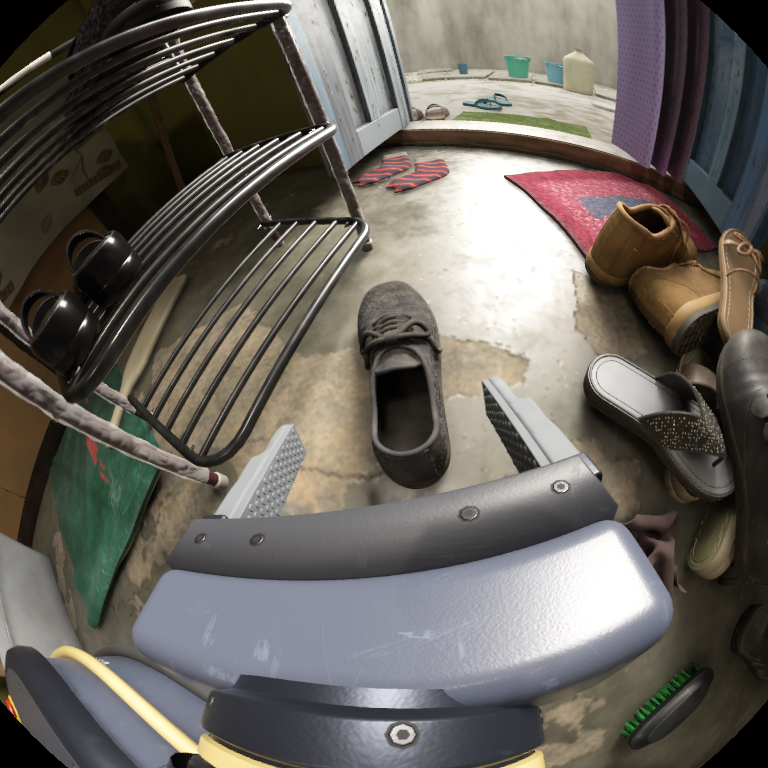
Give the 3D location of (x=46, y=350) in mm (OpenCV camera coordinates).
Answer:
(-241, -24, 114)

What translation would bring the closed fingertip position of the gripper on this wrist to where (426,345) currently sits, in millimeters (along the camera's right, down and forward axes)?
(40, -57, 137)

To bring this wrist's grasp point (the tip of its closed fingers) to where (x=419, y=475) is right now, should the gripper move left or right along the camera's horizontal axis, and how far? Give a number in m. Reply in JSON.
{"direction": "right", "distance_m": 0.027}

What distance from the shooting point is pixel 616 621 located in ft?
0.077

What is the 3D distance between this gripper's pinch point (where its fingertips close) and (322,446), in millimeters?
204

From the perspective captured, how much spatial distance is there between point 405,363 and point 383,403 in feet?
0.233

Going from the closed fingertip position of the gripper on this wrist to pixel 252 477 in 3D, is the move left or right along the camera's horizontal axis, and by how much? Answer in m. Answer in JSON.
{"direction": "left", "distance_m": 0.058}

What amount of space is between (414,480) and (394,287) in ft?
0.779

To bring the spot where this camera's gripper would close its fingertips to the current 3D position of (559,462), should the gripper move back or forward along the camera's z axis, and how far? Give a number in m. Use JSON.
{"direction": "back", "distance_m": 0.095}

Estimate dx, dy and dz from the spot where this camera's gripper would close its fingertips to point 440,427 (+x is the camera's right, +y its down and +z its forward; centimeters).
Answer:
(4.4, 1.7, 8.6)

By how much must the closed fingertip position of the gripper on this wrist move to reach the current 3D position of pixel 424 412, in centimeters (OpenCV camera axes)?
(3.9, 1.0, 14.8)

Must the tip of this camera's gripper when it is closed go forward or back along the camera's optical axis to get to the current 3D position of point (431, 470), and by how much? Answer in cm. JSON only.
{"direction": "forward", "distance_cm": 8.4}

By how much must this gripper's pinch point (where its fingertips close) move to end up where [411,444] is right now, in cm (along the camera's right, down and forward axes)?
(2.5, 4.1, 13.5)

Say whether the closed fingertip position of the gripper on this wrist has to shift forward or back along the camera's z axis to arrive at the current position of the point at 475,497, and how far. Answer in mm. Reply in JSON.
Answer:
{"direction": "back", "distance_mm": 95}

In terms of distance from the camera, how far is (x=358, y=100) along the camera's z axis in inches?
20.40

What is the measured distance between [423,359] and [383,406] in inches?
3.02

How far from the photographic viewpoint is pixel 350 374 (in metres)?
0.376

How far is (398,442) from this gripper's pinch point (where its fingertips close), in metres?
0.145

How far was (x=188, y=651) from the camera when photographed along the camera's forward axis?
0.104 feet

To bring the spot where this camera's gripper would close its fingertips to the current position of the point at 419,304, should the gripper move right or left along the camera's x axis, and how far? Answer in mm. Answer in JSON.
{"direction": "right", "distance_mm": 40}
